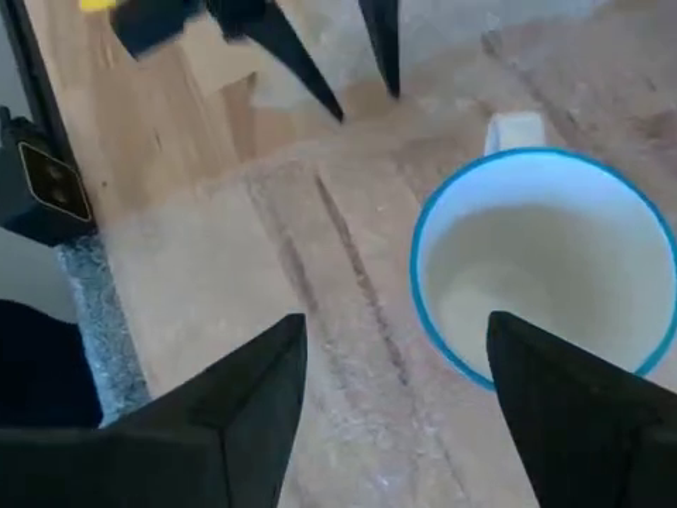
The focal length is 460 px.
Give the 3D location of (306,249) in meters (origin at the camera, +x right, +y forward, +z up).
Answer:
(-0.018, 0.262, 0.003)

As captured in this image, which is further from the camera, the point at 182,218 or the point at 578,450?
the point at 182,218

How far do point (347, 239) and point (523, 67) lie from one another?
156 millimetres

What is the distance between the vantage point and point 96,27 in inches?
13.95

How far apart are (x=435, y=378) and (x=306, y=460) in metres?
0.074

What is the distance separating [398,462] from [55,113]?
32.4cm

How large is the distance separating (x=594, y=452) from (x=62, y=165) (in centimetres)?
32.6

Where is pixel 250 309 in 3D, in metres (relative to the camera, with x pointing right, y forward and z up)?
(-0.048, 0.256, -0.031)

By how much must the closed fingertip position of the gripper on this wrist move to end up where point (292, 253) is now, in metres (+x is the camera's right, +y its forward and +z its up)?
(-0.042, 0.155, 0.019)

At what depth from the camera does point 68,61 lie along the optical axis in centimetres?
34.7

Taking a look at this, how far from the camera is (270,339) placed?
87 mm

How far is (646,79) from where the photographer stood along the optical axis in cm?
26.1

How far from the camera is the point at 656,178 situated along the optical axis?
239 millimetres

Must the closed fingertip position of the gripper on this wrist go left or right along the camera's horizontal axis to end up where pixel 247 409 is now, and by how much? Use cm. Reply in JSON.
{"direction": "left", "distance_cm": 2.9}

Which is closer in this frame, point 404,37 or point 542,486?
point 542,486

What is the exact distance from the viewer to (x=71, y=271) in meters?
0.285

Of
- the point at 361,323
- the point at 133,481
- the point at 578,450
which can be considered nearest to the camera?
the point at 133,481

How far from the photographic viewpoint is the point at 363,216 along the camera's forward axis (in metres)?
0.263

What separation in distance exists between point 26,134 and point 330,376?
241 millimetres

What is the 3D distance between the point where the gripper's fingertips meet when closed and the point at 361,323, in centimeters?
13.5

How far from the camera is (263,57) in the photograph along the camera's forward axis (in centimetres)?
31.7

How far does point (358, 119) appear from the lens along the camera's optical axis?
11.27 inches

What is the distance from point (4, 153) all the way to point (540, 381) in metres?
0.304

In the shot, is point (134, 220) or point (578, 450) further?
point (134, 220)

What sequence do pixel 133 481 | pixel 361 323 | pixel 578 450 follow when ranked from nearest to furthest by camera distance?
pixel 133 481
pixel 578 450
pixel 361 323

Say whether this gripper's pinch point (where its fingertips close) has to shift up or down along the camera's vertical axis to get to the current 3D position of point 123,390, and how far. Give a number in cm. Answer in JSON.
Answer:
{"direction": "down", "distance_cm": 5.5}

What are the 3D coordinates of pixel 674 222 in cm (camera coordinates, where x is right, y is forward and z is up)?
(17.7, 22.9, 1.7)
